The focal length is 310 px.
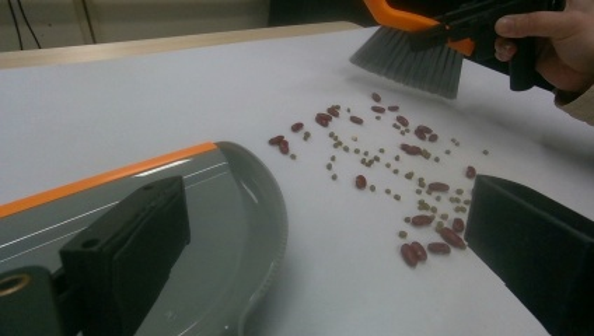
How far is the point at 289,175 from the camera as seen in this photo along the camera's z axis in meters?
0.242

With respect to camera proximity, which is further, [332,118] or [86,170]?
[332,118]

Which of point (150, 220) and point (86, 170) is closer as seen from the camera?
point (150, 220)

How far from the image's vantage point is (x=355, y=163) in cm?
26.9

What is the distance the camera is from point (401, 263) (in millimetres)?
196

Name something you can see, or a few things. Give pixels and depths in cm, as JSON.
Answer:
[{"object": "grey bristles", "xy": [412, 63], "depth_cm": 38.1}, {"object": "beans", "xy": [411, 149], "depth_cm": 29.4}, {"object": "dustpan", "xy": [224, 210], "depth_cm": 20.2}]

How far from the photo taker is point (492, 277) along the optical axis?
0.198 meters

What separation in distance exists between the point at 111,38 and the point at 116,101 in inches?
49.56

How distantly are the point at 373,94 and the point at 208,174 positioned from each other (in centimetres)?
24.0

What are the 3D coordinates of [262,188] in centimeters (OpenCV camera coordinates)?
(-2.4, 1.4, 20.8)

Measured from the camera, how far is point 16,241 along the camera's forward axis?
0.160 metres

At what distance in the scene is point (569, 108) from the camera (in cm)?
30.2

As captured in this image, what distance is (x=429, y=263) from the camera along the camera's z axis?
0.199 metres

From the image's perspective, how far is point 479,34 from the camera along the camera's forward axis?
308 millimetres

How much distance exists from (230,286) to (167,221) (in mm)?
107

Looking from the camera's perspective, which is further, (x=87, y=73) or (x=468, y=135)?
(x=468, y=135)

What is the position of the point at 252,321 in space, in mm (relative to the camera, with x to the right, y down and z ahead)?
(-23, 78, 155)

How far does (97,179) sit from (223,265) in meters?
0.105
